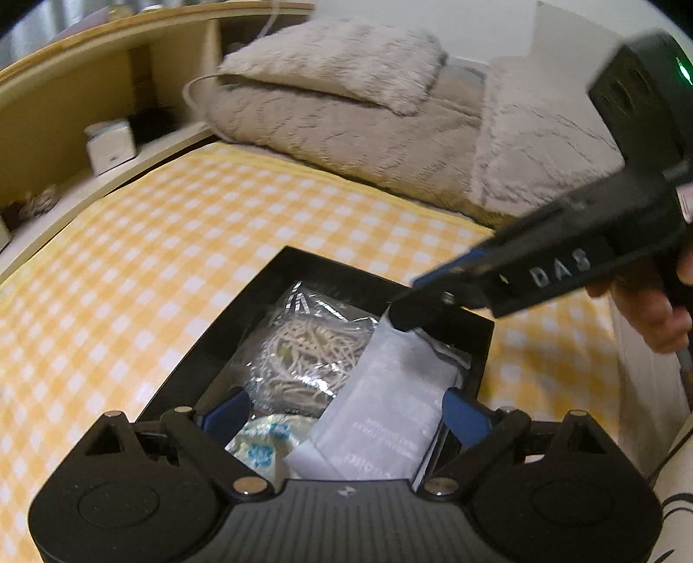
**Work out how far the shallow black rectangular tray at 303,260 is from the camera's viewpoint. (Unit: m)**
0.260 metres

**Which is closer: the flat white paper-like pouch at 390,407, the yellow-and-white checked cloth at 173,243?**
the flat white paper-like pouch

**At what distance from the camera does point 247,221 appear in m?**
0.381 metres

